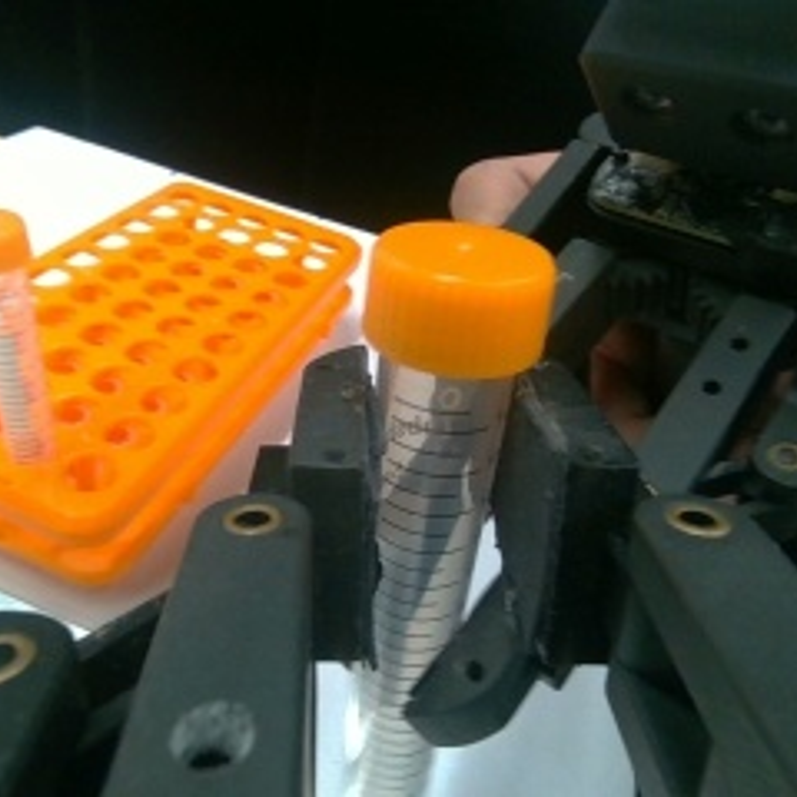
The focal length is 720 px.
Which object, the cap at <459, 290> or the orange rack, has more distance to the camera?
1: the orange rack
2: the cap
-> 1
Hey, how wide's the cap at <459, 290>?
-> 2.1 centimeters
